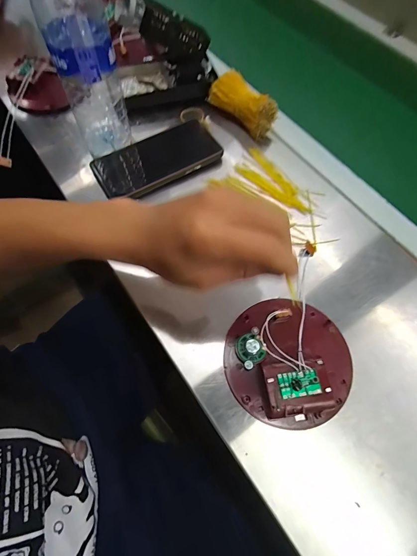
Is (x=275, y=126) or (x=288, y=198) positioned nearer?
(x=288, y=198)

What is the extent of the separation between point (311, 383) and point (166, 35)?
0.471 metres

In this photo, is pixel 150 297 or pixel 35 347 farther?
pixel 35 347

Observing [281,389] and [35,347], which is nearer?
[281,389]

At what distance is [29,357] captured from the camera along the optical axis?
0.442 m

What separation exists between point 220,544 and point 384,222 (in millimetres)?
476

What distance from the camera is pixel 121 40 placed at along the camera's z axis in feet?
1.462

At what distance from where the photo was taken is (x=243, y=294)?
396 millimetres

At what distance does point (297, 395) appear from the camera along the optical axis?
0.256m

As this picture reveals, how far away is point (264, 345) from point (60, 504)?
0.259 metres

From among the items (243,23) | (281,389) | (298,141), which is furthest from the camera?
(243,23)

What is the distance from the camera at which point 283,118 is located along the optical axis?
41.0cm

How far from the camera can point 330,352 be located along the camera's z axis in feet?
0.956

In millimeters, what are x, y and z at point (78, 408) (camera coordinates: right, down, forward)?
(-209, 210, 472)

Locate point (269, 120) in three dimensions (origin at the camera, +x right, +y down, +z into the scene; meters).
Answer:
(0.084, -0.218, 0.406)

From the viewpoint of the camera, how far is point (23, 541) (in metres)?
0.253

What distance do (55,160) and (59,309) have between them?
0.696 feet

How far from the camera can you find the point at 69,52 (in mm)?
281

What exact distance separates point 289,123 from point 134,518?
606mm

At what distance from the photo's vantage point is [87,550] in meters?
0.290

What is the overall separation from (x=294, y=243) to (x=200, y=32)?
0.309 meters

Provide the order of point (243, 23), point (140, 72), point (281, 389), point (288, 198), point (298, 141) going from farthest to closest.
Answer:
point (243, 23)
point (140, 72)
point (298, 141)
point (288, 198)
point (281, 389)

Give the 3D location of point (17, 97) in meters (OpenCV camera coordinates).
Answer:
(-0.283, -0.268, 0.436)
